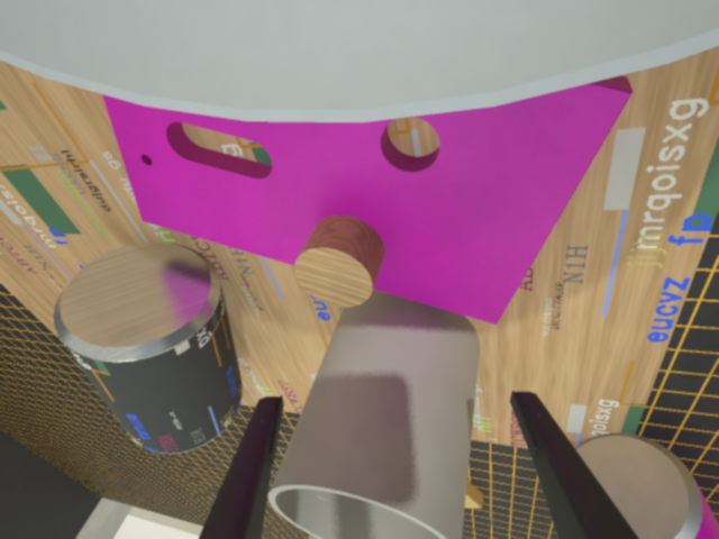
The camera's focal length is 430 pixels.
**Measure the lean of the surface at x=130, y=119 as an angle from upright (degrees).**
90

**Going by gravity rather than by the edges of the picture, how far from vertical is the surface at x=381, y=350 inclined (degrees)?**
0

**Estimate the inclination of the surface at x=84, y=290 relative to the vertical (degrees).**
0

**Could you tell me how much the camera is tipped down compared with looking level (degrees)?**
43

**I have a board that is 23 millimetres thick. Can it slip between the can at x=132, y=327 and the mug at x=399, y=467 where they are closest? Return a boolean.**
true

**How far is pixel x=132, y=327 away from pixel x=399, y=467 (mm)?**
129

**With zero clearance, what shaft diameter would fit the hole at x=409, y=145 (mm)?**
20

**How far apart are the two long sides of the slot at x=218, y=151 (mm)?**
17

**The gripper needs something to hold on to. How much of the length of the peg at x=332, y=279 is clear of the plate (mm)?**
21

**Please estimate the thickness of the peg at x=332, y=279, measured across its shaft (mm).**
32

